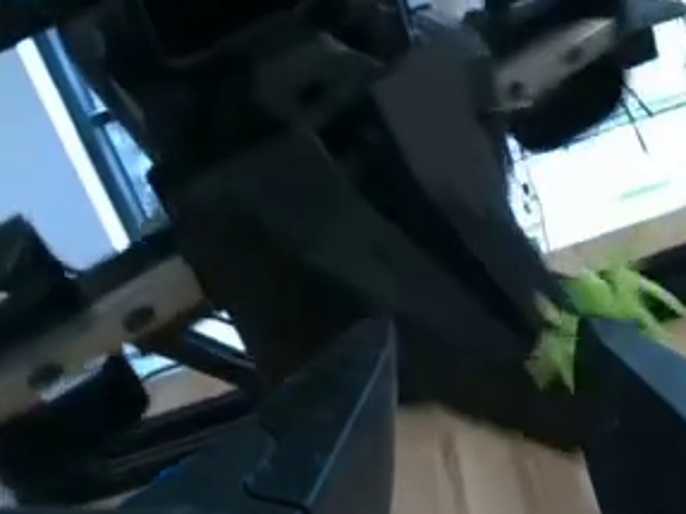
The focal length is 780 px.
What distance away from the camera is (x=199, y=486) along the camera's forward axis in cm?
6.3

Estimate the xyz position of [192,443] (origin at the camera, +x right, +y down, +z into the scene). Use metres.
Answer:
(-0.116, 0.145, 0.633)

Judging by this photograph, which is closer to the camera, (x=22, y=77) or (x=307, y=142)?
(x=307, y=142)

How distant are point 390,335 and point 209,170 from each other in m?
0.070

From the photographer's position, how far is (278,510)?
2.31 inches

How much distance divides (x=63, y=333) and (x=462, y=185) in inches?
3.29

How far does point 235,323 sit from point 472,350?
0.167 ft

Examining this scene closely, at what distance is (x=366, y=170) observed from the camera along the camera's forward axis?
15.9 centimetres

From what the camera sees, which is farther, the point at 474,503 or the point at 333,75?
the point at 474,503

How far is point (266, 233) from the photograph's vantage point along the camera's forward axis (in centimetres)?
14.5

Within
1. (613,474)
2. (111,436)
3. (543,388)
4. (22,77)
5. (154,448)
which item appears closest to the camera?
(613,474)

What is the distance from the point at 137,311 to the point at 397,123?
2.61 inches

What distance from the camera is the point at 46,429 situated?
0.170 m

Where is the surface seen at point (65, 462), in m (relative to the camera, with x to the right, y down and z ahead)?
(-0.060, 0.045, 0.181)

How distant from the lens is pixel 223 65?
0.166 m

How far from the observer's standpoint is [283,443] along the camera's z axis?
0.070 meters

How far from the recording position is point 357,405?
7.7cm

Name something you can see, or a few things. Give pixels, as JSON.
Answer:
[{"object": "spider", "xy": [603, 309]}]
